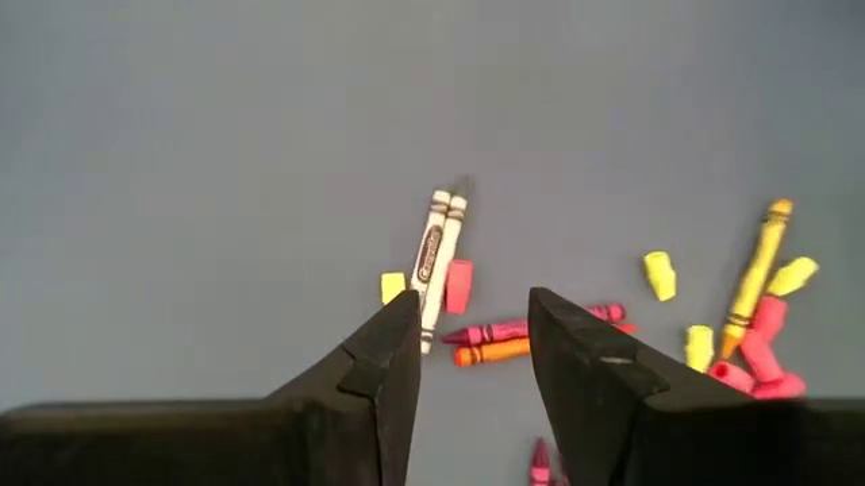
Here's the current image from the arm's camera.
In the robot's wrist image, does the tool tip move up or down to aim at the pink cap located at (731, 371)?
down
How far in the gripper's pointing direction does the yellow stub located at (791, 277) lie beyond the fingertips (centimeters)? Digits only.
11.0
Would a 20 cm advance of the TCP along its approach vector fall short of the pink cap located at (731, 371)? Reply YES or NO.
NO.
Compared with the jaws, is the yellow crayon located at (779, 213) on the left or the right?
right
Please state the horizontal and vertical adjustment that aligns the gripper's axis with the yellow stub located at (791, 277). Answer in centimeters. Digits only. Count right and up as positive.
17.6, -4.1
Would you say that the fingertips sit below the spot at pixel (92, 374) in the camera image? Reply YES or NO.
NO.
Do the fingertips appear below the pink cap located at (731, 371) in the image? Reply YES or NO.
NO.
